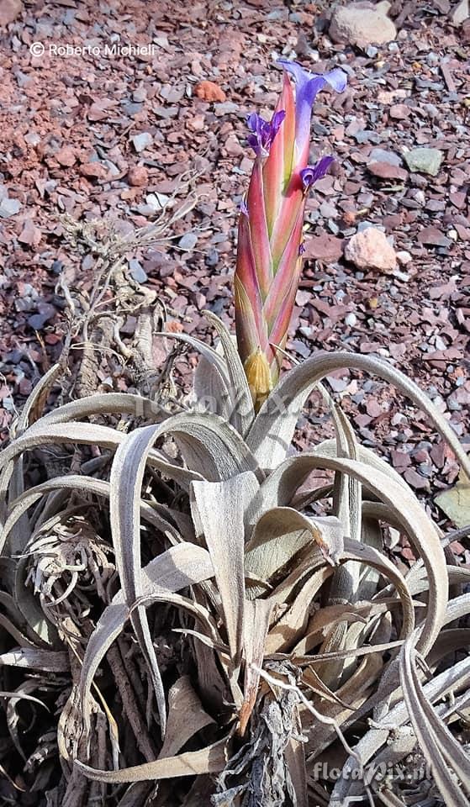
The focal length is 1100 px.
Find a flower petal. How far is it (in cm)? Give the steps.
Pixel: (308, 99)
Edge pixels: (298, 160), (314, 73)
Span in the image = sqrt((314 - 298)^2 + (160 - 73)^2) = 88 px
True span ≈ 3.0 cm
Distance from the camera = focal length * true span / span in the image = 1100 * 3.0 / 88 = 37.5 cm
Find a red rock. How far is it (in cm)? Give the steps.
Pixel: (371, 250)
Edge pixels: (348, 241), (396, 261)
Span in the image = sqrt((396 - 348)^2 + (261 - 241)^2) = 52 px
True span ≈ 2.8 cm
Distance from the camera = focal length * true span / span in the image = 1100 * 2.8 / 52 = 59.2 cm
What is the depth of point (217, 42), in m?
0.718
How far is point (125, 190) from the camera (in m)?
0.627
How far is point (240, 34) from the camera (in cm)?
72.2
